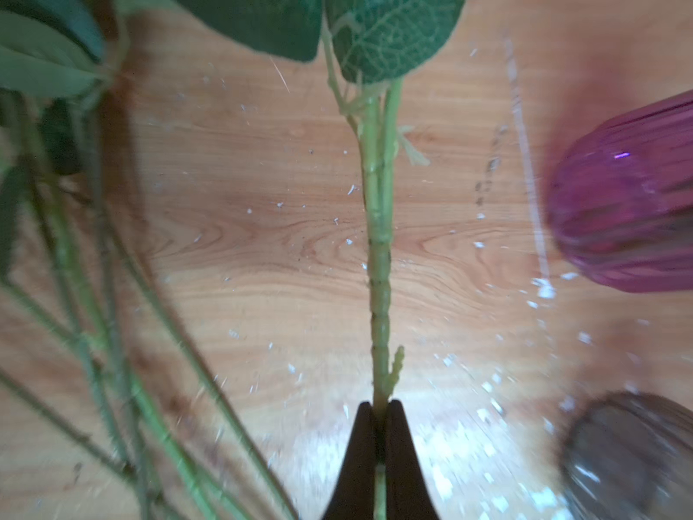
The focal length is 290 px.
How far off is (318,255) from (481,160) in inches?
5.01

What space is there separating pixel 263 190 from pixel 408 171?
0.094 meters

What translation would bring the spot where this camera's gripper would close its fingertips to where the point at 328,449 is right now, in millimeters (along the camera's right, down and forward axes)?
(-20, 63, 91)

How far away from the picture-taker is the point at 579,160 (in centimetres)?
16.7

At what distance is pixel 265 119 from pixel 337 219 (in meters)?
0.074

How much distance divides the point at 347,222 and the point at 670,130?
0.170 m

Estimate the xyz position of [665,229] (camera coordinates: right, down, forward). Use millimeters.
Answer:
(160, -14, 129)

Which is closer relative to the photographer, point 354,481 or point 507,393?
point 354,481

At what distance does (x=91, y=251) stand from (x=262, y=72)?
0.141 metres

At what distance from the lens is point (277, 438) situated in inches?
7.32

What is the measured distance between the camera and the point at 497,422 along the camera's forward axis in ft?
0.628

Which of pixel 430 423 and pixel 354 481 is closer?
pixel 354 481

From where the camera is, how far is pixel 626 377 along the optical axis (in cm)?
19.5

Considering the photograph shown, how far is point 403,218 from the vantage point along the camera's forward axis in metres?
0.190

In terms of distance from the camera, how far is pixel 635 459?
17.8 cm

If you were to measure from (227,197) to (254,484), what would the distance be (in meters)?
0.163

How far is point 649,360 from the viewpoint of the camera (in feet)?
0.644

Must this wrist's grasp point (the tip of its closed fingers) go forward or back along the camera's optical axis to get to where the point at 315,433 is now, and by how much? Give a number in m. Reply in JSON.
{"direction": "forward", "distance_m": 0.091}

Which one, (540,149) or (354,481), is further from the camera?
(540,149)

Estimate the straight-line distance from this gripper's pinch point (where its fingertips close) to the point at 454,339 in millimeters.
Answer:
114

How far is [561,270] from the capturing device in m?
0.194

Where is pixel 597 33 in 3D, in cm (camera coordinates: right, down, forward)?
(19.1, -16.1, 19.7)

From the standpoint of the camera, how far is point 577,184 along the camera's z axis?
0.542 feet

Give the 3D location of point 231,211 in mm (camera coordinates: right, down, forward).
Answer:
(-70, -28, 186)

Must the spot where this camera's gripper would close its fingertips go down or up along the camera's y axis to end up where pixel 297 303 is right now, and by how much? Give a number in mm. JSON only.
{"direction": "up", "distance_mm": 23}
